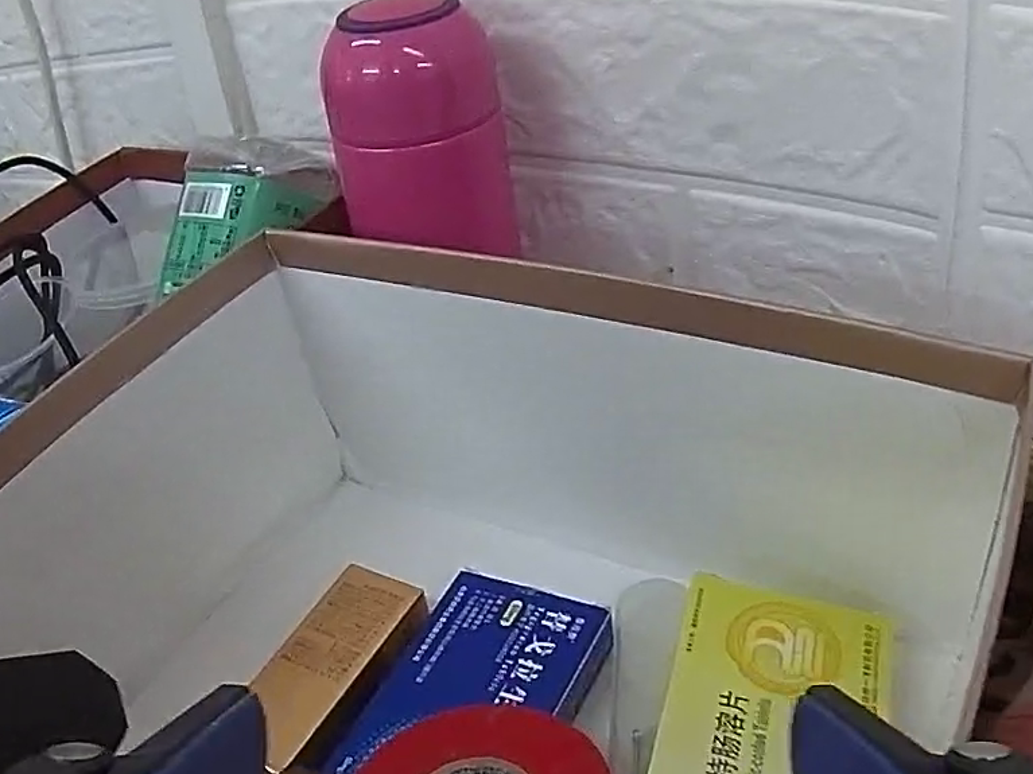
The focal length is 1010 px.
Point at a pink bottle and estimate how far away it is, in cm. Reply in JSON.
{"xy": [406, 63], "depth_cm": 31.7}
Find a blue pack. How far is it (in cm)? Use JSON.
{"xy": [494, 641], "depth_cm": 31.5}
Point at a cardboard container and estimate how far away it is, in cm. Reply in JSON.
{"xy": [420, 416], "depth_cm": 36.3}
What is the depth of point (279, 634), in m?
0.352
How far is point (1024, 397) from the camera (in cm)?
23.3
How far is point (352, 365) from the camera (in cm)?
36.6
